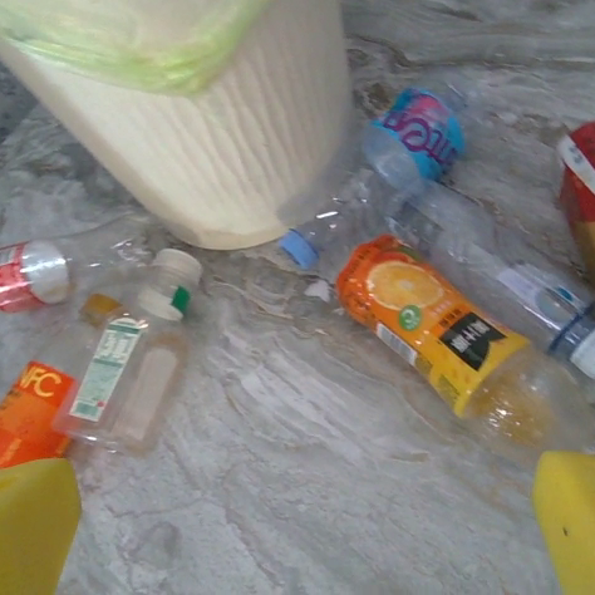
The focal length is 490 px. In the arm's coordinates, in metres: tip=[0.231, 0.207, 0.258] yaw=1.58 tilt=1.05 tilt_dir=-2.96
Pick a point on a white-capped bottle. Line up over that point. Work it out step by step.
White-capped bottle: pixel (550, 306)
Spot straight below the gripper: (420, 569)
Offset right in the image: about 0.102 m
Offset up in the image: about 0.134 m
Image right, in the arm's axes = (cos(yaw), sin(yaw)) = (cos(1.58), sin(1.58)) = (-0.009, 1.000)
Image up, in the arm's axes = (-sin(yaw), cos(yaw)) = (-1.000, -0.009)
Move = offset right * image right + offset up * image up = 0.102 * (-0.009, 1.000) + 0.134 * (-1.000, -0.009) = (-0.135, 0.101) m
New position = tip + move = (0.231, 0.207) + (-0.135, 0.101) = (0.096, 0.308) m
Distance to move = sqrt((-0.135)^2 + 0.101^2) = 0.169 m
Lined up before the move (within 0.02 m)? 0.169 >= 0.02, so no
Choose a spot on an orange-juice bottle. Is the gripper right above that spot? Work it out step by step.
Orange-juice bottle: pixel (450, 350)
Spot straight below the gripper: (420, 569)
Offset right in the image: about 0.038 m
Offset up in the image: about 0.108 m
Image right, in the arm's axes = (cos(yaw), sin(yaw)) = (cos(1.58), sin(1.58)) = (-0.009, 1.000)
Image up, in the arm's axes = (-sin(yaw), cos(yaw)) = (-1.000, -0.009)
Move = offset right * image right + offset up * image up = 0.038 * (-0.009, 1.000) + 0.108 * (-1.000, -0.009) = (-0.108, 0.037) m
New position = tip + move = (0.231, 0.207) + (-0.108, 0.037) = (0.123, 0.244) m
Distance to move = sqrt((-0.108)^2 + 0.037^2) = 0.114 m
Lined up (within 0.02 m)? 0.114 >= 0.02, so no
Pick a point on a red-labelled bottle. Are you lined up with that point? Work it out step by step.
Red-labelled bottle: pixel (23, 271)
Spot straight below the gripper: (420, 569)
Offset right in the image: about -0.304 m
Offset up in the image: about 0.233 m
Image right, in the arm's axes = (cos(yaw), sin(yaw)) = (cos(1.58), sin(1.58)) = (-0.009, 1.000)
Image up, in the arm's axes = (-sin(yaw), cos(yaw)) = (-1.000, -0.009)
Move = offset right * image right + offset up * image up = -0.304 * (-0.009, 1.000) + 0.233 * (-1.000, -0.009) = (-0.230, -0.306) m
New position = tip + move = (0.231, 0.207) + (-0.230, -0.306) = (0.001, -0.099) m
Distance to move = sqrt((-0.230)^2 + (-0.306)^2) = 0.383 m
Lined up (within 0.02 m)? 0.383 >= 0.02, so no
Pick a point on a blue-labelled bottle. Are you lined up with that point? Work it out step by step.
Blue-labelled bottle: pixel (418, 131)
Spot straight below the gripper: (420, 569)
Offset right in the image: about 0.046 m
Offset up in the image: about 0.282 m
Image right, in the arm's axes = (cos(yaw), sin(yaw)) = (cos(1.58), sin(1.58)) = (-0.009, 1.000)
Image up, in the arm's axes = (-sin(yaw), cos(yaw)) = (-1.000, -0.009)
Move = offset right * image right + offset up * image up = 0.046 * (-0.009, 1.000) + 0.282 * (-1.000, -0.009) = (-0.282, 0.043) m
New position = tip + move = (0.231, 0.207) + (-0.282, 0.043) = (-0.051, 0.250) m
Distance to move = sqrt((-0.282)^2 + 0.043^2) = 0.285 m
Lined up (within 0.02 m)? 0.285 >= 0.02, so no
